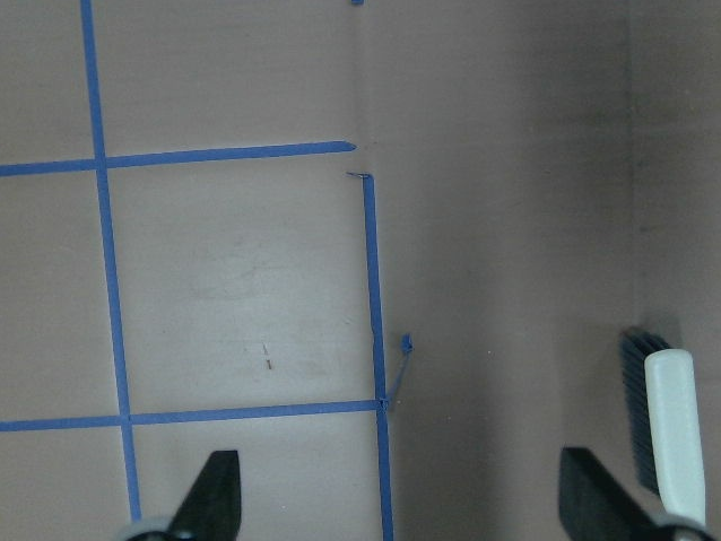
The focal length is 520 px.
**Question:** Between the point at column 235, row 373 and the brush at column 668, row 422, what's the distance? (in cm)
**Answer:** 37.6

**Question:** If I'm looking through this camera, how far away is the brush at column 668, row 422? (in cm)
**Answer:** 42.8

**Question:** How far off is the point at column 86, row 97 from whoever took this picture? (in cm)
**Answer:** 47.3

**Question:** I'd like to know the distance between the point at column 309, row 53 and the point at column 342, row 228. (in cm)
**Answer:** 15.9

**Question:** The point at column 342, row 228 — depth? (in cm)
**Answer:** 47.8

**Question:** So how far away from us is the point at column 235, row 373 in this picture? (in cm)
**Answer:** 48.9

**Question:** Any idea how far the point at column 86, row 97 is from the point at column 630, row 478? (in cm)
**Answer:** 61.3

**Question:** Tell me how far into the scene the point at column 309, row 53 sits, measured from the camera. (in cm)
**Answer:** 46.8

